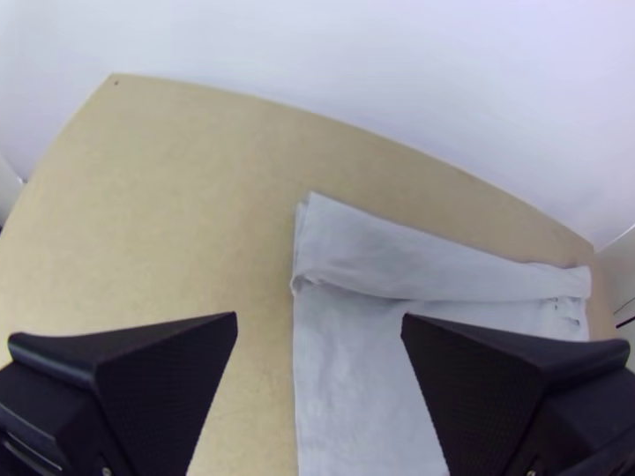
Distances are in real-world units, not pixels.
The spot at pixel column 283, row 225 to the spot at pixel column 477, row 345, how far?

approx. 25.1 centimetres

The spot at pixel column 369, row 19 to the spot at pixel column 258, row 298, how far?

approx. 33.8 centimetres

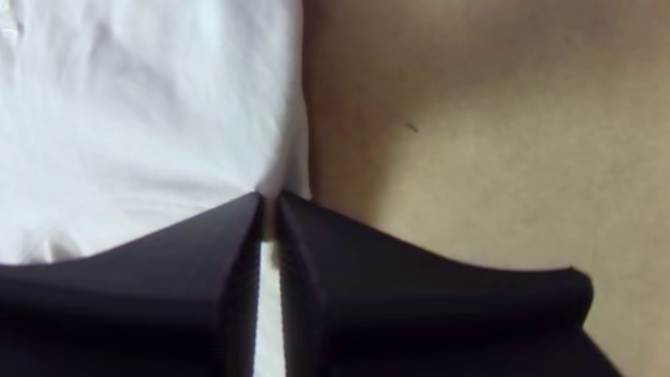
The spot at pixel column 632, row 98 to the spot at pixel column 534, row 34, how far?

approx. 3.6 centimetres

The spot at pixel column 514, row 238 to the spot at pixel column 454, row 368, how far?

approx. 9.8 centimetres

